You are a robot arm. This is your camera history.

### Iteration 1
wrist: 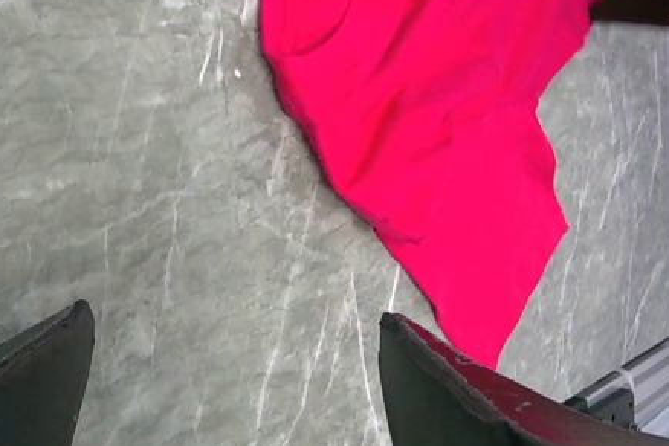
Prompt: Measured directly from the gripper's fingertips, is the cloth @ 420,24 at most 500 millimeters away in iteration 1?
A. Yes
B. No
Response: A.


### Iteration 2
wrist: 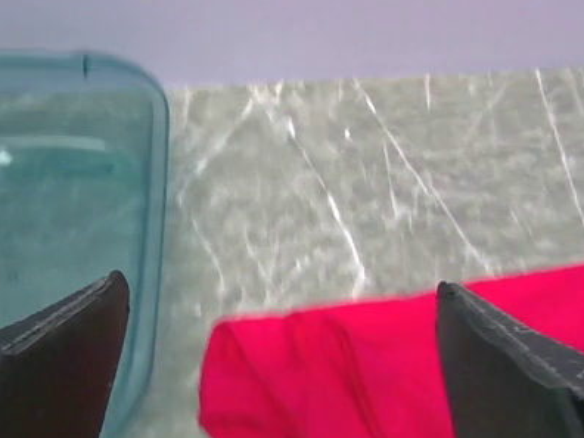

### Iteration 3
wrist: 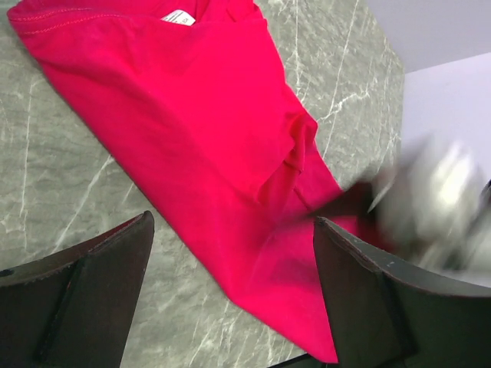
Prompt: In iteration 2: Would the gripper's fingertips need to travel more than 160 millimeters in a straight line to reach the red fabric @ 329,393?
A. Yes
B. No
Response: A.

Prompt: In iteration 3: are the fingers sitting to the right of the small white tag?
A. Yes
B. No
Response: A.

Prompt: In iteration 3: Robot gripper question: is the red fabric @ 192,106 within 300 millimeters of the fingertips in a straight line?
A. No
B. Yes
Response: B.

